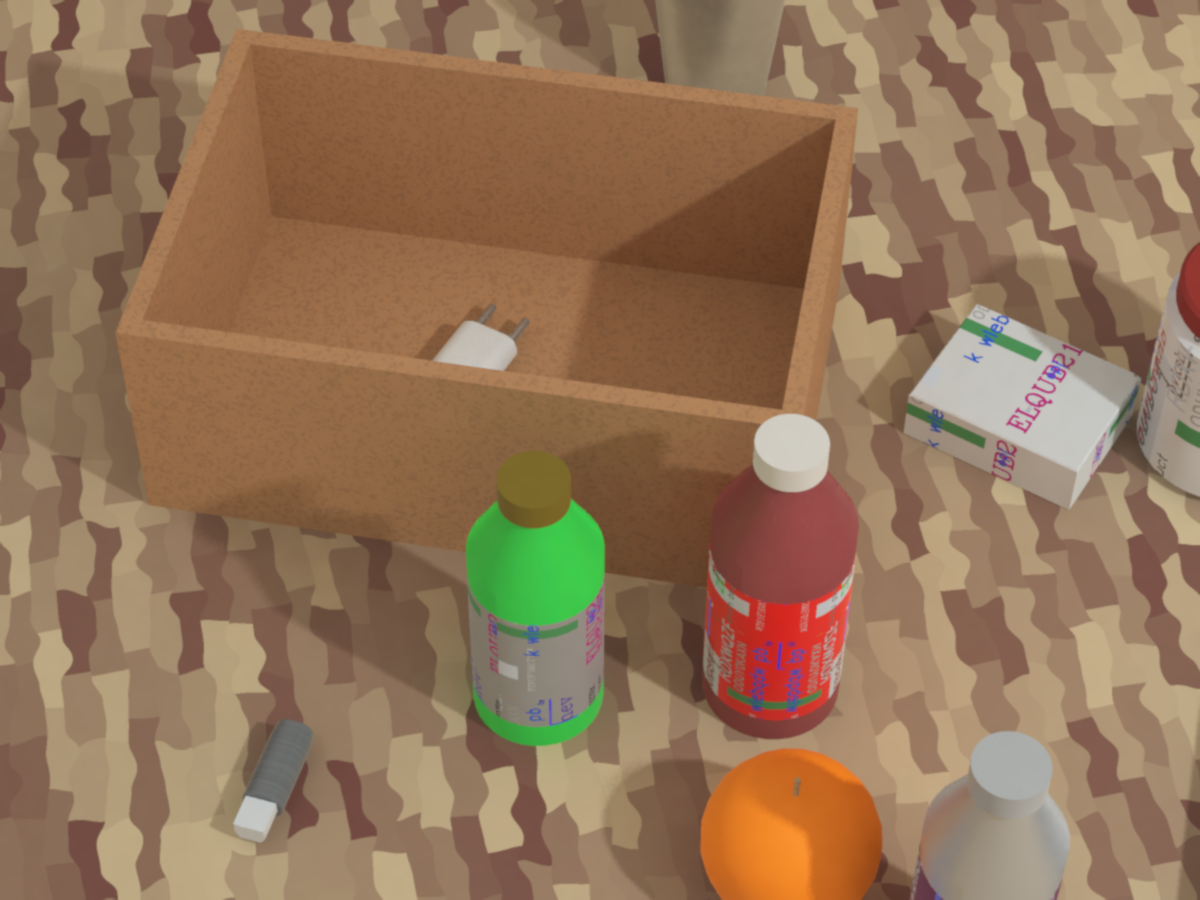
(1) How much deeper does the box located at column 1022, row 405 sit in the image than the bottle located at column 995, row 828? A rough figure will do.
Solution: I'd say 0.3 meters.
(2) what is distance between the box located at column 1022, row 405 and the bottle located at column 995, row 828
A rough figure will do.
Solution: The distance is about 0.3 meters.
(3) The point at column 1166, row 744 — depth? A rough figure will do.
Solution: I'd say 1.2 meters.
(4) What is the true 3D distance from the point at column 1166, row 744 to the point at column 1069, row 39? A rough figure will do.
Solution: 0.5 meters or so.
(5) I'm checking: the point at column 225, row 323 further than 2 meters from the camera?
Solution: No
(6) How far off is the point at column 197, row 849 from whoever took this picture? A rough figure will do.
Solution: It's about 1.2 meters away.
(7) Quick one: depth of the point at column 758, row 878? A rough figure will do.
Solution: It's 1.1 meters away.
